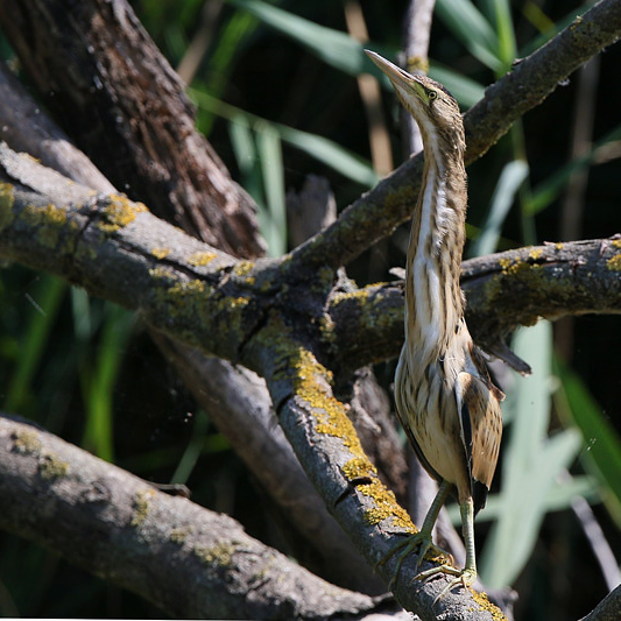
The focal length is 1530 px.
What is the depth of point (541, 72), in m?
0.959
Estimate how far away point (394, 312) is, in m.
1.023
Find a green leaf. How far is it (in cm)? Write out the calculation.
Position in the image: (527, 461)
Edges: (506, 585), (548, 324)
Span in the image = sqrt((548 - 506)**2 + (585 - 324)**2) = 264 px
True span ~ 20.4 cm
Distance = focal length * true span / span in the image = 1530 * 20.4 / 264 = 118.2 cm
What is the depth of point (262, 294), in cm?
104.0
